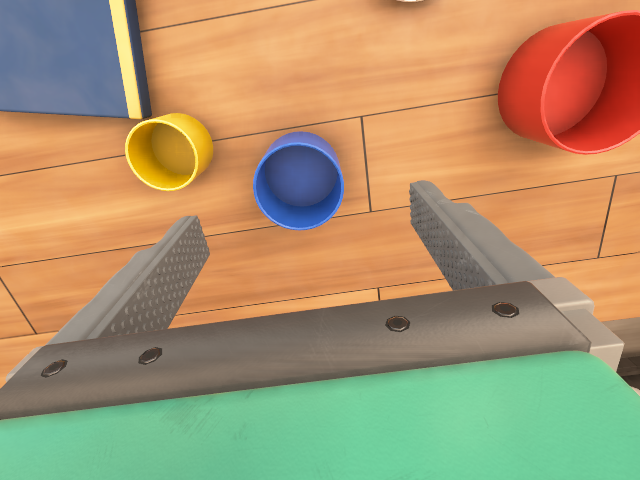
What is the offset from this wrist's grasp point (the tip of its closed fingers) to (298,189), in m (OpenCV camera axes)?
(-0.015, -0.042, 0.179)

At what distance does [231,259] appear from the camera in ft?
1.324

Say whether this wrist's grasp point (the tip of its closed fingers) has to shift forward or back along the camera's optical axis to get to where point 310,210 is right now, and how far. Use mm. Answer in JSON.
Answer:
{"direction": "forward", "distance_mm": 173}

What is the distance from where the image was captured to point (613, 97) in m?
0.313

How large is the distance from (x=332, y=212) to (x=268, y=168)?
3.51 inches

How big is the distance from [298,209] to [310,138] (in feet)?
0.260

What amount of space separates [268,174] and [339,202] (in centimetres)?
9.1

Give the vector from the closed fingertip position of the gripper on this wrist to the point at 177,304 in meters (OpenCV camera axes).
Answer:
(-0.053, 0.038, -0.038)

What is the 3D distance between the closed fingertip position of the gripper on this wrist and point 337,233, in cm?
20.7

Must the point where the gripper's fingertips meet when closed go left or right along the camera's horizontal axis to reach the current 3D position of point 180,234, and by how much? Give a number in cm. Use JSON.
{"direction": "left", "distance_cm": 5.7}

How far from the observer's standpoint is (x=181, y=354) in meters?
0.070

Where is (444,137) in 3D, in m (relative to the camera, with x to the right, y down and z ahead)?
(0.124, -0.102, 0.346)

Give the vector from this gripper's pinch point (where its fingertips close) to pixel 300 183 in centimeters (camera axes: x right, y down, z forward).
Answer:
(-1.3, -4.8, 17.7)

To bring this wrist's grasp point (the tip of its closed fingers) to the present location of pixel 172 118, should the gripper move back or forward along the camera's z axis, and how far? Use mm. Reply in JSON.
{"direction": "forward", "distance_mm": 119}

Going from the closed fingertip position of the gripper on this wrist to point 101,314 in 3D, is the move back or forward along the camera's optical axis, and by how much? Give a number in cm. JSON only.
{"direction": "back", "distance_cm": 7.8}

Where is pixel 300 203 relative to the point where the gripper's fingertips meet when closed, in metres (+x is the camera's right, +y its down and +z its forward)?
(-0.013, -0.028, 0.186)

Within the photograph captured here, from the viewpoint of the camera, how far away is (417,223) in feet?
0.566

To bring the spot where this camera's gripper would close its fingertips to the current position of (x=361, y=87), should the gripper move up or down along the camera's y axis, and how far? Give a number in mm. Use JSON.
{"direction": "up", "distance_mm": 132}

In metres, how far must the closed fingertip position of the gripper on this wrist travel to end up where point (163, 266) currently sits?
0.074

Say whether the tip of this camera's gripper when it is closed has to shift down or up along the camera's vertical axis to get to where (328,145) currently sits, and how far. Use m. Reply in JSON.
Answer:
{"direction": "up", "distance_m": 0.080}
